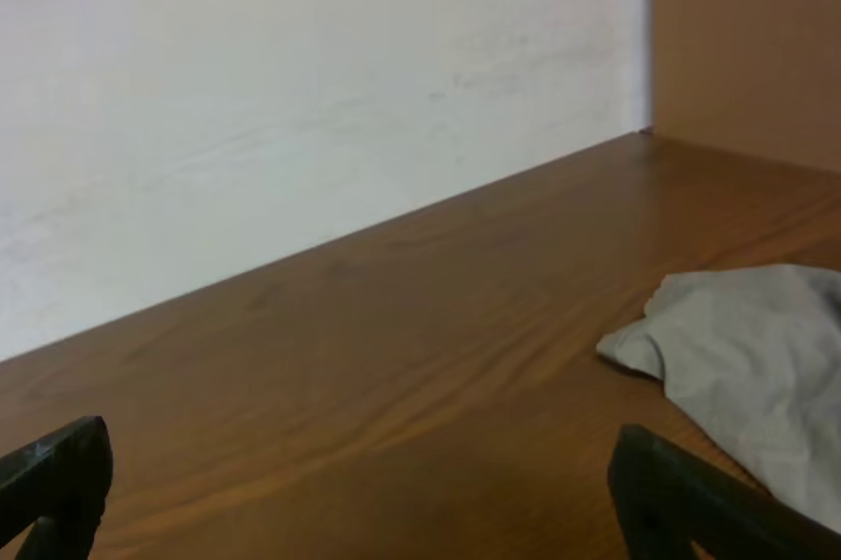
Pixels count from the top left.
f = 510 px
From the fingertips, the distance to the white cloth near (749, 338) comes to 0.29 meters.
